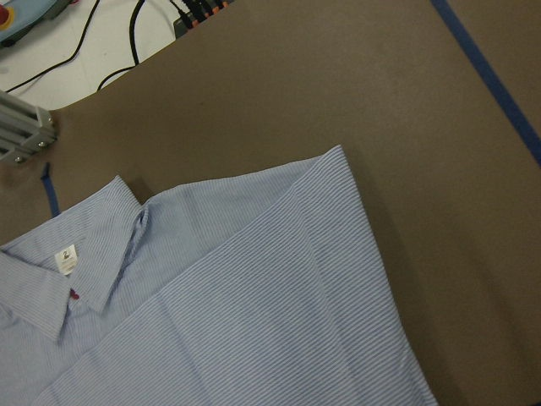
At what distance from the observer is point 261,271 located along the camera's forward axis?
31.1cm

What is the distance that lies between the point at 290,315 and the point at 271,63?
0.218 meters

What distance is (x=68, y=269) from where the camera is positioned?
376 mm

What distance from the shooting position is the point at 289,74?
34.3 cm

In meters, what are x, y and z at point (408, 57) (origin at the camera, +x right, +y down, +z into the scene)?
(0.110, -0.115, 0.313)

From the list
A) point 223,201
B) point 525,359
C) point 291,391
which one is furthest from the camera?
point 223,201

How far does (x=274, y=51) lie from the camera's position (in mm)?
353

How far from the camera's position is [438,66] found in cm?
30.4

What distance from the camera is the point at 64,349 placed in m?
0.358

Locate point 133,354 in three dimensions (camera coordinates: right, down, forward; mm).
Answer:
(-117, 131, 333)

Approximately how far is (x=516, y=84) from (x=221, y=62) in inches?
9.66

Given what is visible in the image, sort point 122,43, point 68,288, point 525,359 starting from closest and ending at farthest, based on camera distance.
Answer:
point 525,359 → point 68,288 → point 122,43

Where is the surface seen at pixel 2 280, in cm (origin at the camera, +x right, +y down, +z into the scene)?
(-27.1, 7.9, 39.1)

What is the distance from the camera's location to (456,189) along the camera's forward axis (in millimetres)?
283

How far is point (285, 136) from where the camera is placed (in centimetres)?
33.4

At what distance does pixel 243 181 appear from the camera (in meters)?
0.334

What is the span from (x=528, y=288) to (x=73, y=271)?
370 millimetres

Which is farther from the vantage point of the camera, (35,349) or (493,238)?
(35,349)

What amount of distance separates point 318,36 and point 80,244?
0.293 m

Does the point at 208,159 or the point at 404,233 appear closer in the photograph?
the point at 404,233

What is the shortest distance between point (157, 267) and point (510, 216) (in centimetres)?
28.2

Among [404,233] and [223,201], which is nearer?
[404,233]

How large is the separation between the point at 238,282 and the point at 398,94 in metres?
0.197
